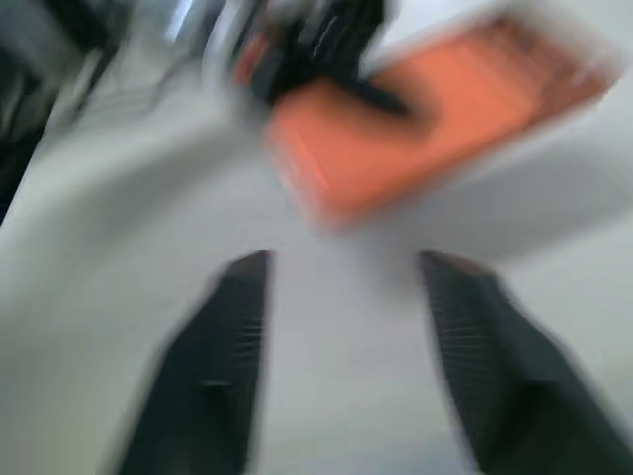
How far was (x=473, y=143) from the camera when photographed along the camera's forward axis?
182mm

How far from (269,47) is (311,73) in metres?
0.03

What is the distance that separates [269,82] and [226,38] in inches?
1.25

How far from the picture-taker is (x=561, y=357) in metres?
0.07

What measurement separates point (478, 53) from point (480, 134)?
0.190 ft

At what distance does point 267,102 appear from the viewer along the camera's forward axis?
0.20 m

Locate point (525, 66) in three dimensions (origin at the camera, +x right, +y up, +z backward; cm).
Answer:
(11.2, 8.9, -20.2)

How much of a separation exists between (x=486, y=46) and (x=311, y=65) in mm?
97

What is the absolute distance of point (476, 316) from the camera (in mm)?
71

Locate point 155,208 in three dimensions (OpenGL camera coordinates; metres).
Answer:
(-0.125, 0.023, -0.314)

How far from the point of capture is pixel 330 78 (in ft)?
0.70

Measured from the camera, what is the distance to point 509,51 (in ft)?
0.68

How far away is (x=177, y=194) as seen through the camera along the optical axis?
1.052 feet

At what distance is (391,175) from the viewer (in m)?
0.18

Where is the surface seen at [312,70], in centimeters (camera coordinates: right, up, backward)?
(0.0, 9.1, -21.4)

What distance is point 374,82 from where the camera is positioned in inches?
8.29
